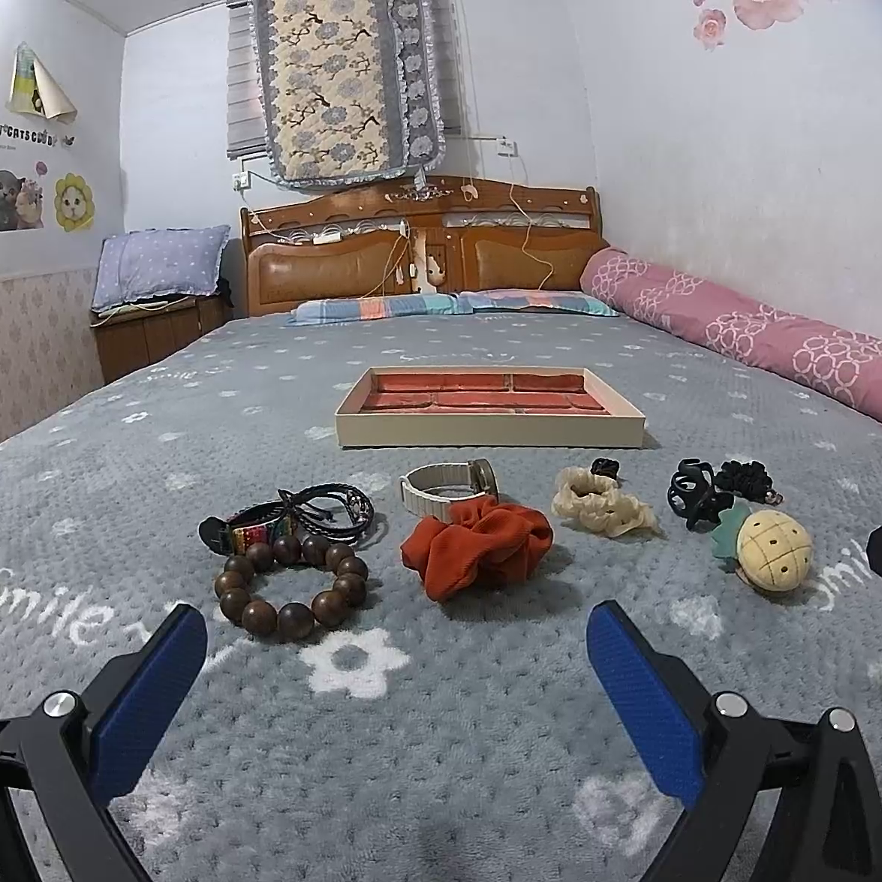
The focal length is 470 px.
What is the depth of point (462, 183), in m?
1.921
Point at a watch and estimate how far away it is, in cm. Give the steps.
Position in the image: (413, 483)
Opposite edges: (402, 499), (496, 484)
Size in pixels = sqrt((496 - 402)**2 + (499 - 484)**2) = 95 px
Physical size ~ 7.2 cm
Depth = focal length * physical size / size in pixels = 470 * 7.2 / 95 = 35.6 cm
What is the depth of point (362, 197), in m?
1.954
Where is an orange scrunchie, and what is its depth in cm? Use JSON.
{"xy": [492, 543], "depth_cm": 22.0}
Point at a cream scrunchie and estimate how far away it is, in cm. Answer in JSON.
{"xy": [591, 499], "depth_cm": 29.2}
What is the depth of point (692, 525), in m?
0.297
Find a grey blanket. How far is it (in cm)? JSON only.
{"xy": [425, 790], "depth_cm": 14.8}
